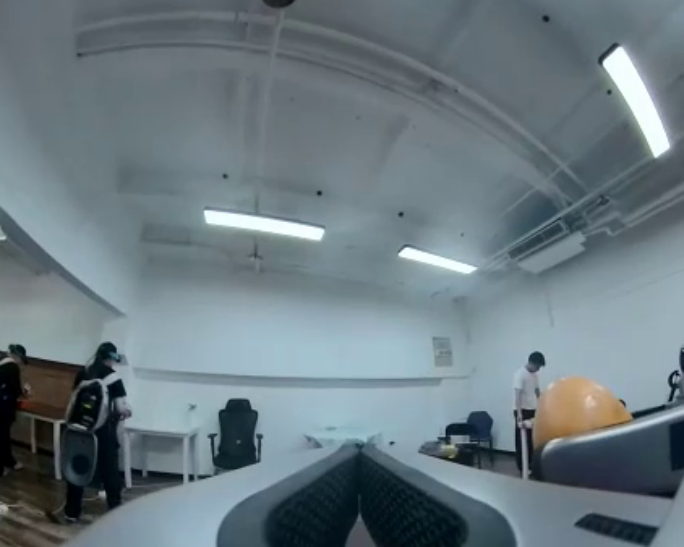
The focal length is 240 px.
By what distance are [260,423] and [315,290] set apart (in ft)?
7.56

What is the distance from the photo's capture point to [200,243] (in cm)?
352.1

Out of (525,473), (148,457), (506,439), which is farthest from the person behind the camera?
(506,439)

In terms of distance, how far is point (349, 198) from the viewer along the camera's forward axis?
10.656 ft

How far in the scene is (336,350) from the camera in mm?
3855

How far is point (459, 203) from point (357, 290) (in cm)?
224.0

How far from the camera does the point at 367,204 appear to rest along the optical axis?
10.935ft

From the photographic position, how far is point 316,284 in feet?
13.98

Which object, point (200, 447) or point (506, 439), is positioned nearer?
point (200, 447)

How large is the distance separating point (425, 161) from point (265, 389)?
3718mm

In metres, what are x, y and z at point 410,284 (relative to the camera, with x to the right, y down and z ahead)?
(1.321, 0.182, 4.621)

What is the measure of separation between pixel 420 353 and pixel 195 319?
3.92m

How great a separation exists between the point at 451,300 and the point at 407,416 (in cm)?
271.1

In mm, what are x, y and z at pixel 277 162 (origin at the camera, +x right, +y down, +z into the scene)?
(-729, -1285, 2765)

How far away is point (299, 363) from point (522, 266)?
3.88 meters

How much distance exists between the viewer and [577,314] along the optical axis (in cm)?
280.3

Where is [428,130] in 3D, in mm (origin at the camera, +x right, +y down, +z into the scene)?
(857, -1508, 2355)

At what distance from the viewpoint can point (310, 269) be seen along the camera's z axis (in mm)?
4087

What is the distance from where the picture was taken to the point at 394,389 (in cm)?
387.4

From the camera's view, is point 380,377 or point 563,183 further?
point 380,377

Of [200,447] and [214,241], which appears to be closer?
[200,447]

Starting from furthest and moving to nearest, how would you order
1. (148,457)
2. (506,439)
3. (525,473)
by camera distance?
(506,439), (148,457), (525,473)

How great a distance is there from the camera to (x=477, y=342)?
14.788 ft
